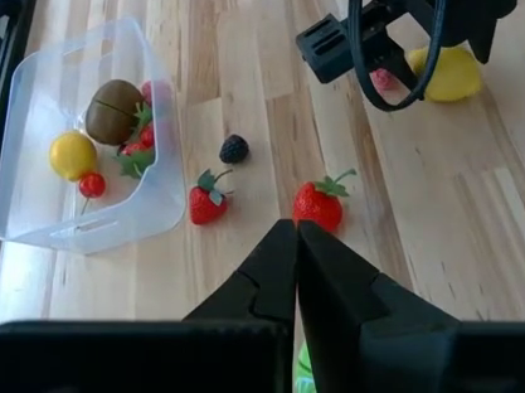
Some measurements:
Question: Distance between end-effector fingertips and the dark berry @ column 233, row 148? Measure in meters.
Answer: ~0.246 m

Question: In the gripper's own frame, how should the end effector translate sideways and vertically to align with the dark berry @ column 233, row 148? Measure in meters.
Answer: 0.038 m to the left / 0.046 m down

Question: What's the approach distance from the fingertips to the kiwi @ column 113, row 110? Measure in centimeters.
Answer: ~28.2 cm

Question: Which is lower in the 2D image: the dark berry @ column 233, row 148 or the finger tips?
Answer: The finger tips

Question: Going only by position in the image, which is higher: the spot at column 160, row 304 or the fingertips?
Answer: The fingertips

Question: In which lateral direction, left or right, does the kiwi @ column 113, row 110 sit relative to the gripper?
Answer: Left

